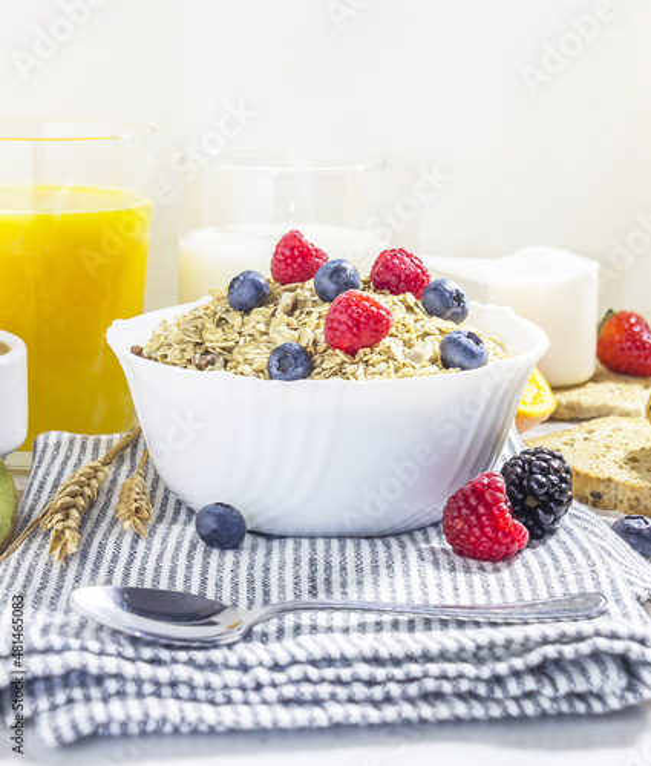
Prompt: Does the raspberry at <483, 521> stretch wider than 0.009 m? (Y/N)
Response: Y

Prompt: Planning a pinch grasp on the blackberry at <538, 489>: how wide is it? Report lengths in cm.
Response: I'd estimate 1.9 cm.

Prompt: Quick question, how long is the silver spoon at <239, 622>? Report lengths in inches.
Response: Maybe 5.5 in.

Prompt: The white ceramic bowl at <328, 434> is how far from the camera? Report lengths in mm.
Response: Approximately 445 mm.

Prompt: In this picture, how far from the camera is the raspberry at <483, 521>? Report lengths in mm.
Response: 442 mm, roughly.

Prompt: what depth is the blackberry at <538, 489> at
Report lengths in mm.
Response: 463 mm.

